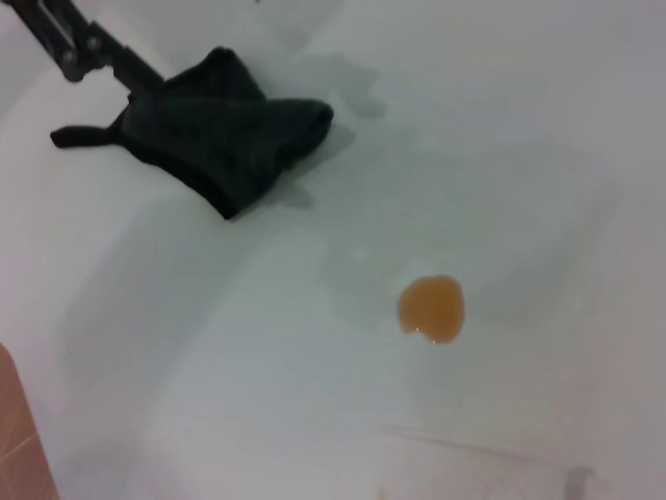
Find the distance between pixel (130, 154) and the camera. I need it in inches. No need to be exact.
15 in
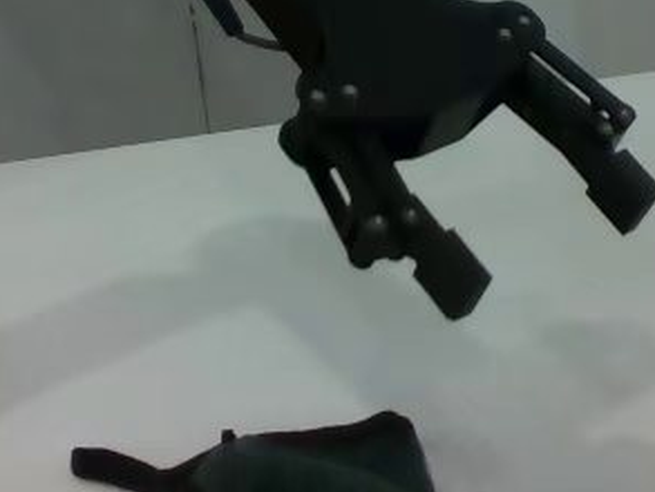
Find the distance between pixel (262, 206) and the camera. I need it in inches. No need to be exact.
27 in
